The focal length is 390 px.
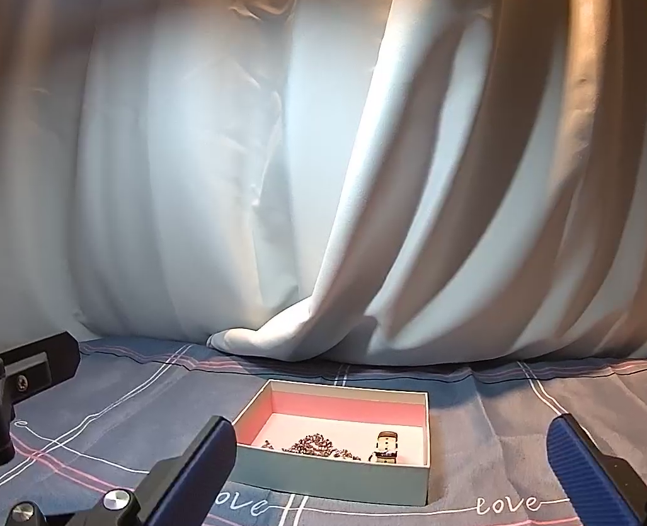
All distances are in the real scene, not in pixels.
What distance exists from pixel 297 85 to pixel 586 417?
1.962ft

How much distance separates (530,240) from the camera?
18.85 inches

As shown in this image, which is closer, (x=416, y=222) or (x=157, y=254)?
(x=416, y=222)

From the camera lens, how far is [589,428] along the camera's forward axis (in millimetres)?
359

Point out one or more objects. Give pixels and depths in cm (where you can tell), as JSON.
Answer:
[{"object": "tangled beaded chain", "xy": [312, 446]}, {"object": "small watch", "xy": [384, 446], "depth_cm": 32.0}]

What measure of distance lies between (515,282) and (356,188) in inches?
10.54

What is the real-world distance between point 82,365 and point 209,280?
30.8cm

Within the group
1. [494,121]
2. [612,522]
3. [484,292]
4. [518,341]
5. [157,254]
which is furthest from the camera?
[157,254]

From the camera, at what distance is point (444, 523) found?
0.262 m

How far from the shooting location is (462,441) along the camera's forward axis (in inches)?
15.14

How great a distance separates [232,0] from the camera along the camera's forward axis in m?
0.516

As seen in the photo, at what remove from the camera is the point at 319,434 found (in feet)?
1.408

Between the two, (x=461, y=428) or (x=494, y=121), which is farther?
(x=494, y=121)

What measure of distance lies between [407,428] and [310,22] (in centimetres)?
56.3

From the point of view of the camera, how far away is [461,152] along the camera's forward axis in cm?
43.0

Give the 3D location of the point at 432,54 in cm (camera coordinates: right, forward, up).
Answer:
(11.4, 38.9, 24.4)

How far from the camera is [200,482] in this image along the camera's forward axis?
0.285 feet

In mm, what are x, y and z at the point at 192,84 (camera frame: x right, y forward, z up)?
(-211, 534, 277)
